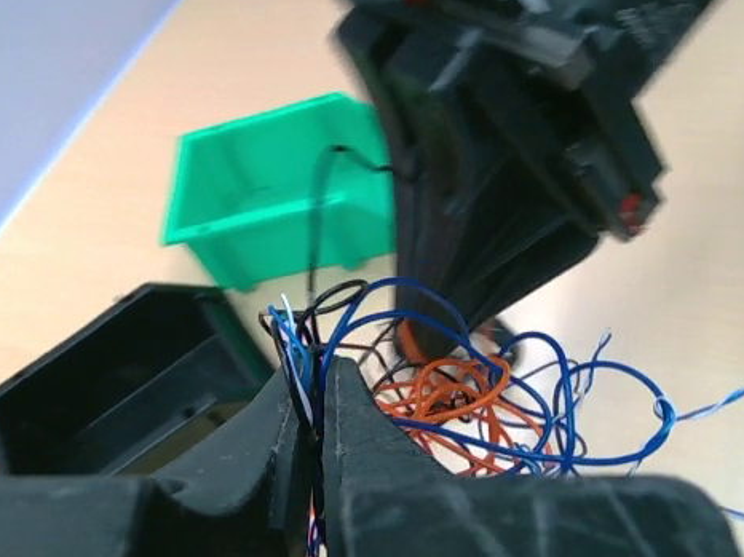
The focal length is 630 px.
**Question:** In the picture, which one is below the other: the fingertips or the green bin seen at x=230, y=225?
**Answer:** The fingertips

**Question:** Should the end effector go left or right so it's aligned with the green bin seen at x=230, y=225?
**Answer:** Left

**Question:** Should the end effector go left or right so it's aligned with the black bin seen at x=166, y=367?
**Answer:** Left

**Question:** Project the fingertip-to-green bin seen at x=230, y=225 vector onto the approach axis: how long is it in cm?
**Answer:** 23.7 cm

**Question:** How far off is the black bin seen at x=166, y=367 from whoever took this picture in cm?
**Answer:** 48.3 cm

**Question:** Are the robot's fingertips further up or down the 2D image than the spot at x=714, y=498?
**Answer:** Up

